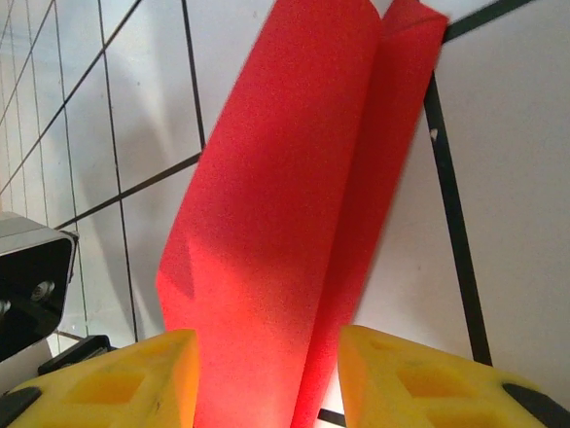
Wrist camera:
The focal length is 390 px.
how far r the fingers from the red paper sheet at (255, 274)
Use centimetres. Answer: about 1.8 cm
